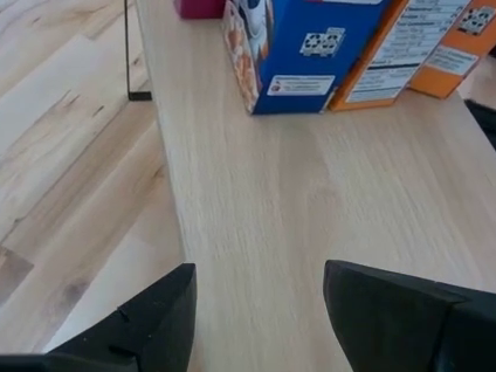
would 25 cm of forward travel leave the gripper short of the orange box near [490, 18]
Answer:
no
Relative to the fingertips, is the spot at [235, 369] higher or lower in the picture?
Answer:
lower
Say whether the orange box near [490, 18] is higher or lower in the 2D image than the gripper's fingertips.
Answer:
higher
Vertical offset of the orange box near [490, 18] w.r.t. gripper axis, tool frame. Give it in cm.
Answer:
up by 8.4
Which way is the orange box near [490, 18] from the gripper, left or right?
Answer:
right
